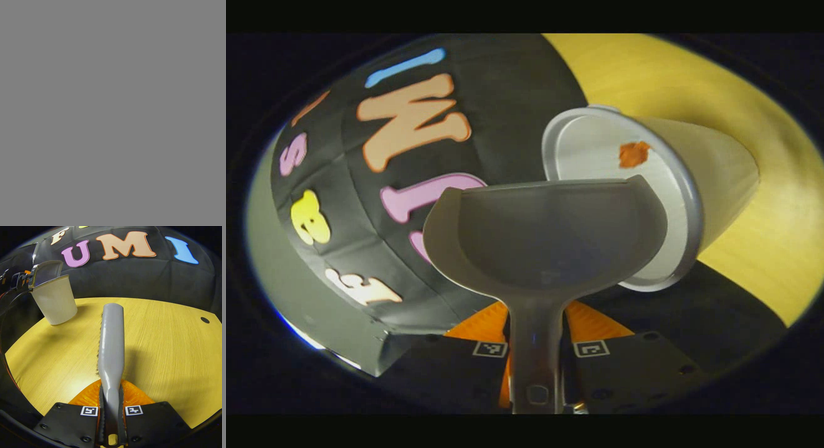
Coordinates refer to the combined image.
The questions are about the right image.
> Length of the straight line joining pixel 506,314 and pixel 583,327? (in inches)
1.7 in
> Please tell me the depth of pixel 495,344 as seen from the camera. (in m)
0.070 m
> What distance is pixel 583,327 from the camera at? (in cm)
8.6 cm
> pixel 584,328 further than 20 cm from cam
no
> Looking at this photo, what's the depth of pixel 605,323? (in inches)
3.4 in
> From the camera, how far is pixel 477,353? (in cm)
6.3 cm
